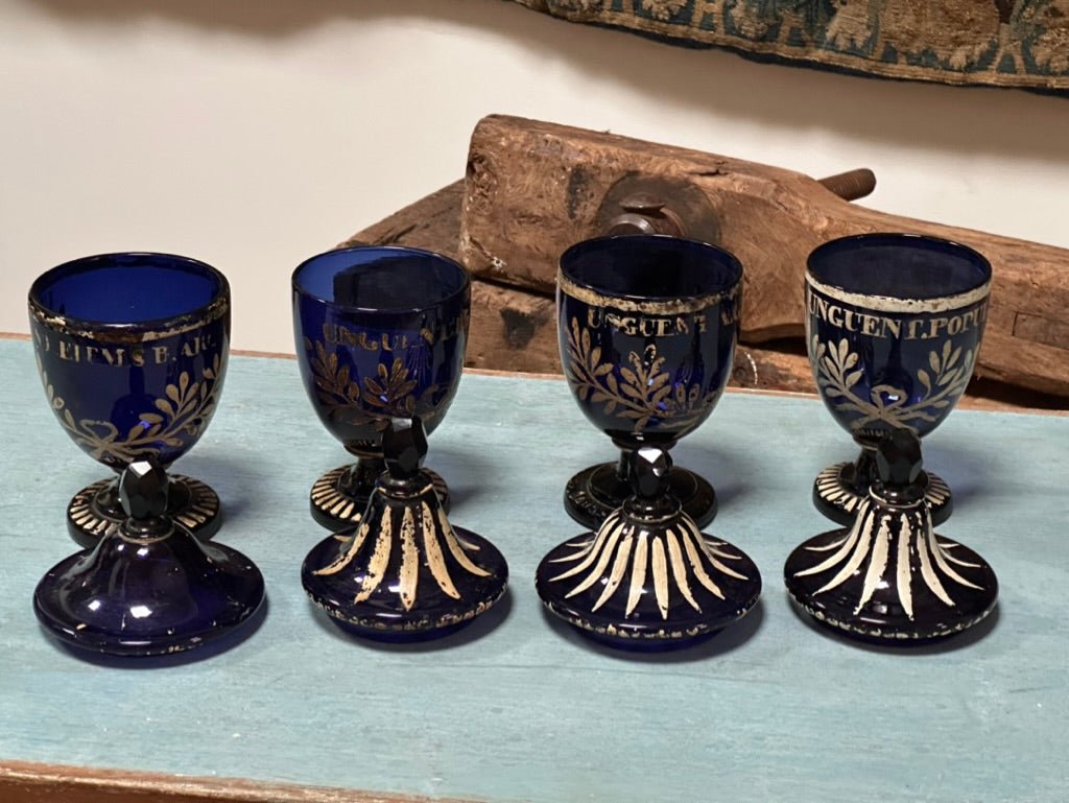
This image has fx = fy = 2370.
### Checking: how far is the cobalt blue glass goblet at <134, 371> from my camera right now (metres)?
0.999 metres.

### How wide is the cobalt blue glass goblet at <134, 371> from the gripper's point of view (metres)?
0.079 metres.

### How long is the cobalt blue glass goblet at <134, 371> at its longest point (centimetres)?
11.8 centimetres.

